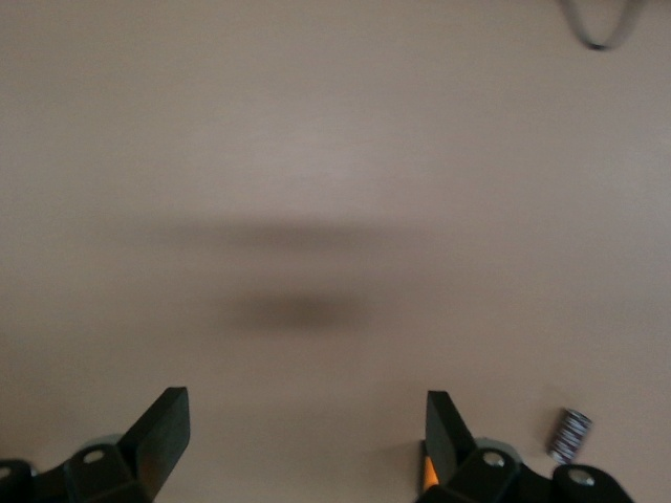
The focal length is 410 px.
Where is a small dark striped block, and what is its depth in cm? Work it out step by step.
Location: (571, 435)
Edges: (556, 459), (579, 412)
Size in the image = √((579 − 556)² + (459 − 412)²) = 52 px
Actual size ≈ 6.4 cm
Distance from the camera = focal length × actual size / size in the image = 410 × 6.4 / 52 = 50.5 cm
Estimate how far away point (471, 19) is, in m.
0.420
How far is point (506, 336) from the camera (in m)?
0.480
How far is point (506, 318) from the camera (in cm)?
47.6
